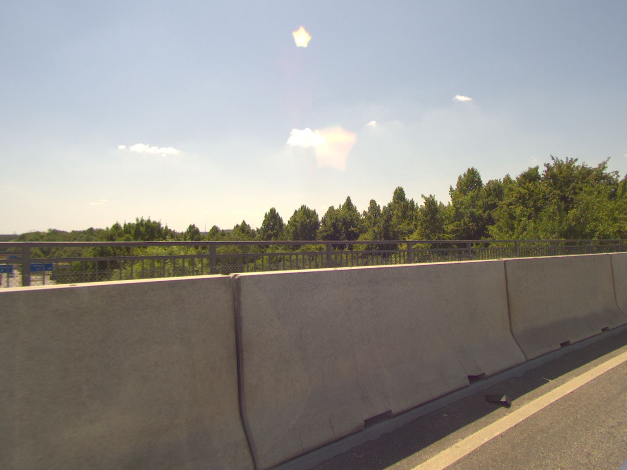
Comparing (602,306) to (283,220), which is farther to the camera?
(283,220)

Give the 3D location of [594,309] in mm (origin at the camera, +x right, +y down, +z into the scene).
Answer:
(4238, 1085, 6139)

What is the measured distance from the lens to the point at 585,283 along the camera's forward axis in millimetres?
6086

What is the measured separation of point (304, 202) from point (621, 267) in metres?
65.6

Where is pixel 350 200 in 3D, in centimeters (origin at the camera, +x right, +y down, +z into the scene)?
(551, -497, 6146)

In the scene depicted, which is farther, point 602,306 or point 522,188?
point 522,188

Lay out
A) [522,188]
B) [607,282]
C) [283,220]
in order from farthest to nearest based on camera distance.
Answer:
[283,220]
[522,188]
[607,282]

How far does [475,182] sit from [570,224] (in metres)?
26.7

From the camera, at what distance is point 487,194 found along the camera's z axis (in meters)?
38.5

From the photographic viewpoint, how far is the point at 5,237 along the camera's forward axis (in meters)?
4.27

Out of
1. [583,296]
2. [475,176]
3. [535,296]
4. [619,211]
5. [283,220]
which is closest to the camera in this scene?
[535,296]

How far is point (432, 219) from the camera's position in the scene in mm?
41352

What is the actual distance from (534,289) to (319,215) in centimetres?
6637

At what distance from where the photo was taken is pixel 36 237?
4.46m

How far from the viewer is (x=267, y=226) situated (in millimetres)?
79014

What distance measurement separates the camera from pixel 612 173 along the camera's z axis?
26247 millimetres

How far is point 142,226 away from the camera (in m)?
46.7

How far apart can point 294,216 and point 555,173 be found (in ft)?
154

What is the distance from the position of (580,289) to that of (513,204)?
2285cm

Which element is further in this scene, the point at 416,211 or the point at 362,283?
the point at 416,211

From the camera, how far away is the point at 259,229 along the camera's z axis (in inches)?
3118

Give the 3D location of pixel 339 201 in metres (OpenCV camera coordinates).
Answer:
(4.08, -4.85, 62.43)

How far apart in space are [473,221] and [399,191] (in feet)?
50.5
